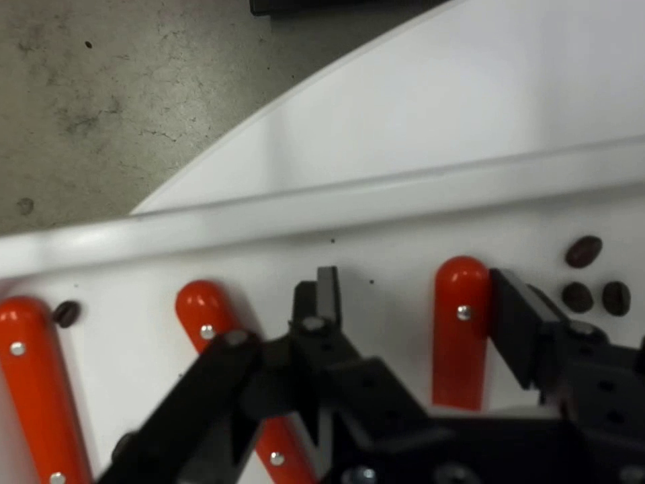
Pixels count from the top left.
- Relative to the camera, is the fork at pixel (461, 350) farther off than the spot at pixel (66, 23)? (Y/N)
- N
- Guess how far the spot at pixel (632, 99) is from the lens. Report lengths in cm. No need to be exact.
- 16 centimetres
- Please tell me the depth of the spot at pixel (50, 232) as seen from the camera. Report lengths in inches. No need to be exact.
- 6 inches
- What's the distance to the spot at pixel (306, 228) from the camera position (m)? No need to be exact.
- 0.14 metres
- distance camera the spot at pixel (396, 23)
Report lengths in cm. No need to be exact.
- 86 centimetres
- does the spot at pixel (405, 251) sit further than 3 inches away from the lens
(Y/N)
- Y
